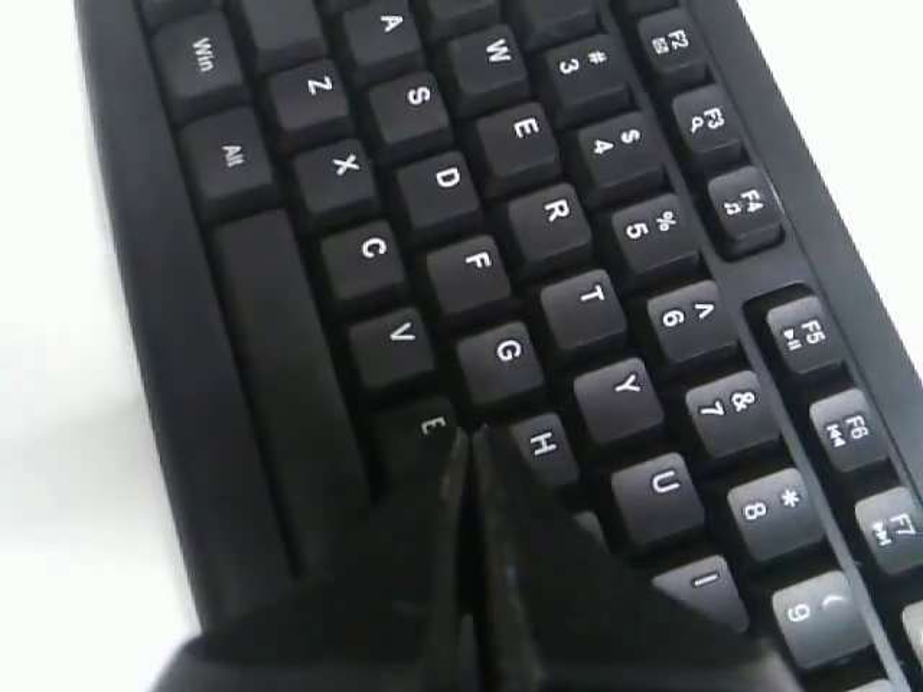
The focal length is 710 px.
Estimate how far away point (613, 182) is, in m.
0.144
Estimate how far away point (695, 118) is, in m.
0.147
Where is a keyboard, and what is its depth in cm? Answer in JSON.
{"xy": [408, 222], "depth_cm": 14.4}
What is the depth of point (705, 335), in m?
0.138
